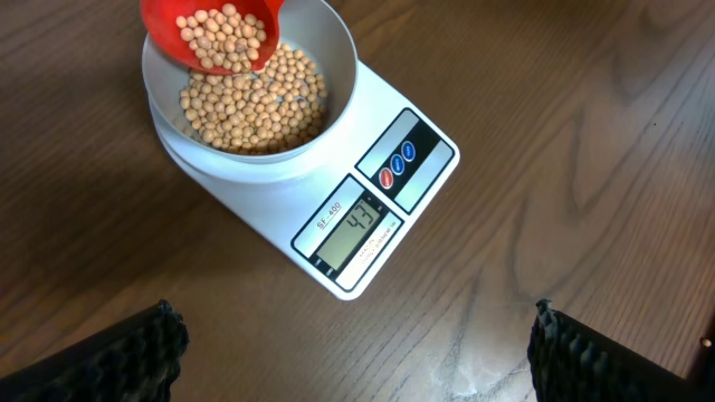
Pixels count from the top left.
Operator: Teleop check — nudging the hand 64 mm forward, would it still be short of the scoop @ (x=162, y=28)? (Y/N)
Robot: Y
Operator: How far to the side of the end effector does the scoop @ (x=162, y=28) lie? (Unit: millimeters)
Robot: Close to 104 mm to the left.
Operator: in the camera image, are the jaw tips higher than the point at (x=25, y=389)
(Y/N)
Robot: Y.
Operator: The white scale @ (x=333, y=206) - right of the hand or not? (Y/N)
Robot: N
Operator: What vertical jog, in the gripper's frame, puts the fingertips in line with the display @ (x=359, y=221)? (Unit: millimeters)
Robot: You'd move 57 mm down.
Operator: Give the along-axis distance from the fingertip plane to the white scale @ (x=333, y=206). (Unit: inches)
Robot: About 6.4 in along the axis.
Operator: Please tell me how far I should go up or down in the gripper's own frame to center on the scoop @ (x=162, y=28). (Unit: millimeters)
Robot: Move 71 mm up.
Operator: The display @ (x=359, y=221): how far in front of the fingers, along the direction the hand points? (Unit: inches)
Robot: 6.3 in from the fingertips.
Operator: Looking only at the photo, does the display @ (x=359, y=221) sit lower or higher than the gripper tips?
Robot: The display @ (x=359, y=221) is higher in the photo.
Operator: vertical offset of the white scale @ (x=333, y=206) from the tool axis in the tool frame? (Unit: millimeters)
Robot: Shift 46 mm down.
